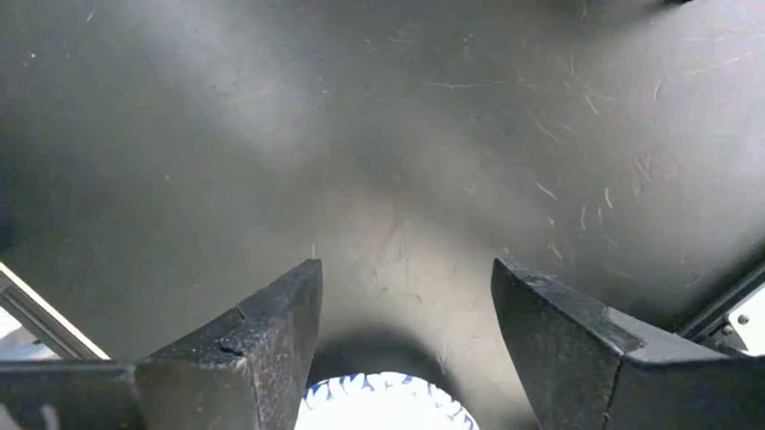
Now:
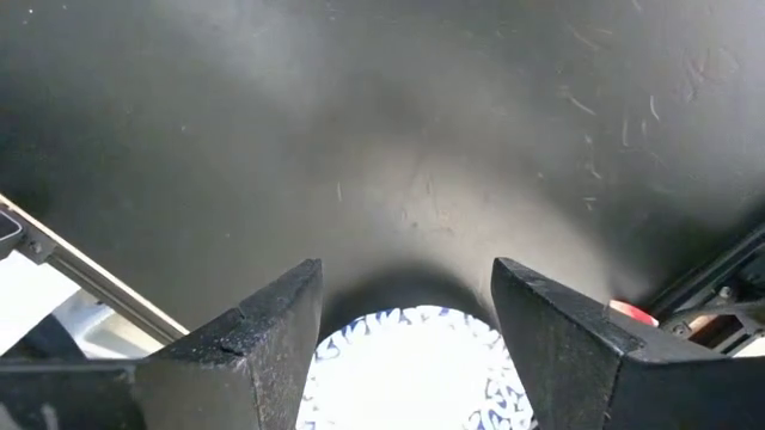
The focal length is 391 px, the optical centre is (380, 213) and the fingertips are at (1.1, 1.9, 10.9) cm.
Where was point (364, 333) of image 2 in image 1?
[326, 398]
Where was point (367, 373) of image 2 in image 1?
out of view
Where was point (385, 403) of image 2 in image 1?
out of view
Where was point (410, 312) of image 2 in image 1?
[374, 378]
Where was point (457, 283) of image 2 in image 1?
[422, 350]
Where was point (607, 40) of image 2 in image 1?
[567, 134]
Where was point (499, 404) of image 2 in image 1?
out of view
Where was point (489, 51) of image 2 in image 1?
[468, 131]
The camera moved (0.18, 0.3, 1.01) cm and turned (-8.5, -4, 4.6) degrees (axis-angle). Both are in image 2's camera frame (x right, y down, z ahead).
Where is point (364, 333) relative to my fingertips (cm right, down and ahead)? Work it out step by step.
In image 1: (326, 398)
Lens distortion: small
Corrected for the turn = (326, 398) rotated by (8.5, 4, -4.6) degrees = (368, 333)
Parallax in x = 368 − 364 = 4 px, too small to triangulate
Depth by eye ≈ 27.4 cm
Right of the camera = (x − centre x) × depth ÷ focal length = (364 − 380) × 27.4 ÷ 391 = -1.1 cm
Down from the camera = (y − centre y) × depth ÷ focal length = (333 − 213) × 27.4 ÷ 391 = 8.4 cm
Offset = (right, down, depth) − fingertips = (-1.1, 8.4, 27.4) − (1.1, 1.9, 10.9) = (-2.2, 6.5, 16.5) cm
Is that point where the fingertips would close? no
